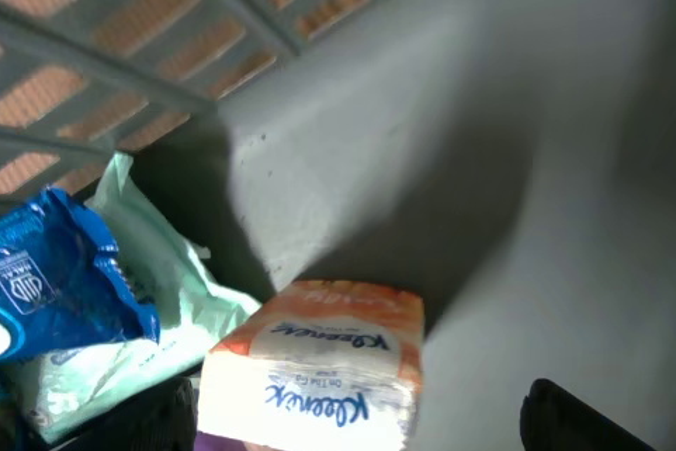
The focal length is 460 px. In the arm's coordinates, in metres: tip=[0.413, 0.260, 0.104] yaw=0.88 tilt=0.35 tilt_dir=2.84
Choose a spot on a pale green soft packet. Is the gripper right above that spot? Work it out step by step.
Pale green soft packet: pixel (69, 384)
Going straight down, the gripper lands at: (358, 381)
Gap right in the picture ≈ -0.118 m
Gap up in the picture ≈ -0.033 m
Picture right, in the arm's axes = (cos(yaw), sin(yaw)) = (cos(0.88), sin(0.88)) = (0.637, 0.771)
Picture up, in the arm's axes = (-sin(yaw), cos(yaw)) = (-0.771, 0.637)
Move = gap right * picture right + gap up * picture up = -0.118 * (0.637, 0.771) + (-0.033) * (-0.771, 0.637) = (-0.050, -0.112) m
Target = tip + move = (0.413, 0.260) + (-0.050, -0.112) = (0.363, 0.148) m
Distance to move = sqrt((-0.050)^2 + (-0.112)^2) = 0.123 m
Lined up (within 0.02 m)? 0.123 >= 0.02, so no
